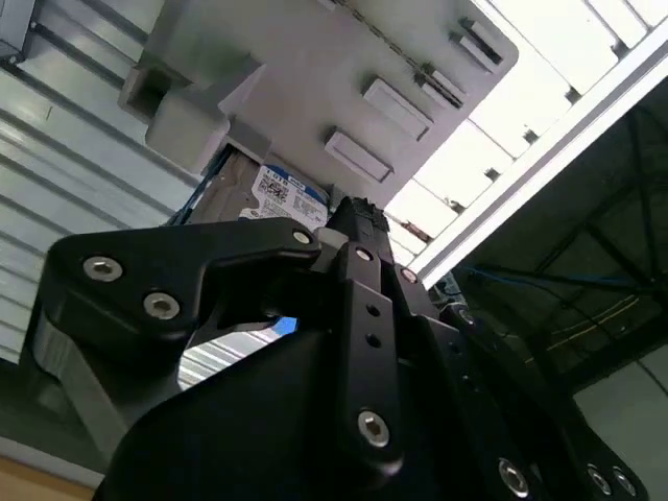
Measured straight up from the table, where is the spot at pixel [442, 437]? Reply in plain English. It's 0.27 m up.
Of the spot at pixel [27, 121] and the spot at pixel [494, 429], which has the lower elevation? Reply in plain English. The spot at pixel [27, 121] is lower.
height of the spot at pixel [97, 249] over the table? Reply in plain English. Its height is 0.26 m.
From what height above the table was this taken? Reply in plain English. The camera is at 0.32 m.
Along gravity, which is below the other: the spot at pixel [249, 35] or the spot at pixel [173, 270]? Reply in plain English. The spot at pixel [249, 35] is lower.
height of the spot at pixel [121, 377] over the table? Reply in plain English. It's 0.28 m up.
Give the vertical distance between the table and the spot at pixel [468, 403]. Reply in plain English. It's 0.27 m up.
